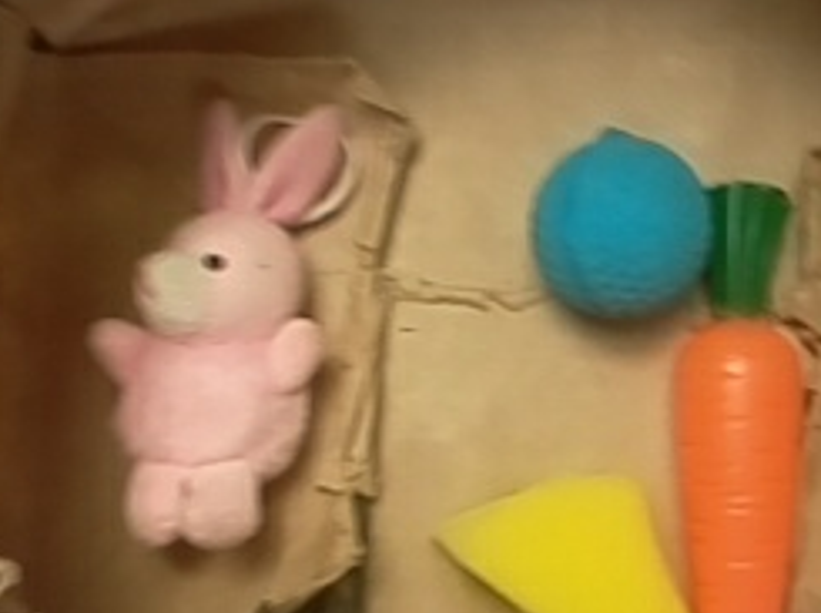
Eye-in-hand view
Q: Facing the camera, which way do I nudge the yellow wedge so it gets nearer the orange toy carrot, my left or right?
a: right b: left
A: b
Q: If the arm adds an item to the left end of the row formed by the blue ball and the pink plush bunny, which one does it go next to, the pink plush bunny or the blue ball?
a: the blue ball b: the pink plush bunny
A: b
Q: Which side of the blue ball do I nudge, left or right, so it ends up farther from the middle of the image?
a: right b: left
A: b
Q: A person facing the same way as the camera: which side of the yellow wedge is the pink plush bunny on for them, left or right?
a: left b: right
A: a
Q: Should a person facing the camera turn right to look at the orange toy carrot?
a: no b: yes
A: a
